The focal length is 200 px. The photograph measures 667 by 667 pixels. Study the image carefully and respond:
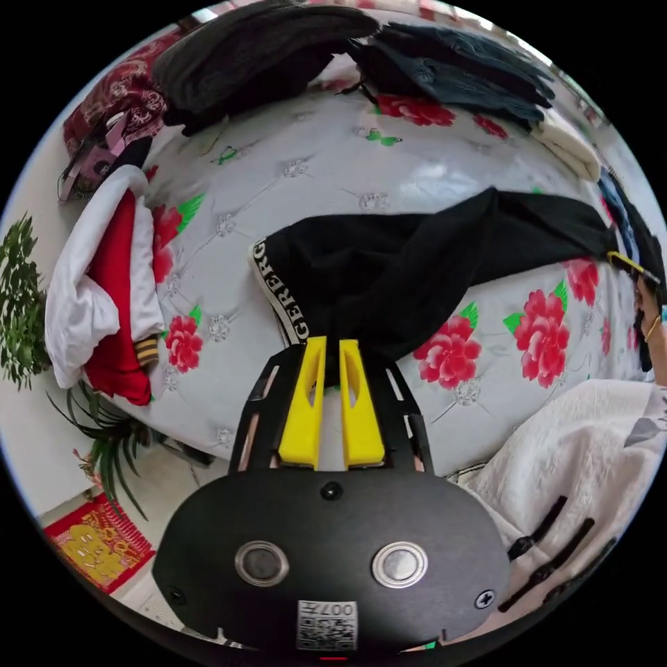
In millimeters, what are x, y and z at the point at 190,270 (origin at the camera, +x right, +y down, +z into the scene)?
(-202, -95, 219)

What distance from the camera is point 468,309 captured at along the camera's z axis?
0.612ft

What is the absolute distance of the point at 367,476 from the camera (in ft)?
0.161

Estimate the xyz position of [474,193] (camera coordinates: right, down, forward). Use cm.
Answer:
(18.3, -19.2, 17.5)

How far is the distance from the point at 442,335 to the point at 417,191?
175 mm

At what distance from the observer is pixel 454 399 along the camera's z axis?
188mm

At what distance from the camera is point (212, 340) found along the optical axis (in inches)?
8.56

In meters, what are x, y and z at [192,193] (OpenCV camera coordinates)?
(-0.235, -0.239, 0.215)

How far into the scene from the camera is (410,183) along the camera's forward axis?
0.606ft

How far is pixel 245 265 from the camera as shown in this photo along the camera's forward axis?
0.210 meters

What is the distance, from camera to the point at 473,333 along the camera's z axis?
0.186 m

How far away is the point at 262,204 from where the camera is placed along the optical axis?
20.5 cm

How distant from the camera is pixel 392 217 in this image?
0.189 metres

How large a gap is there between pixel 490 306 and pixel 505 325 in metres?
0.032

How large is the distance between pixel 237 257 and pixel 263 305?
74mm

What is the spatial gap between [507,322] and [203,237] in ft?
1.351

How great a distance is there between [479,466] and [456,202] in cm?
34.2

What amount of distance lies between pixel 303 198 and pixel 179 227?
8.20 inches
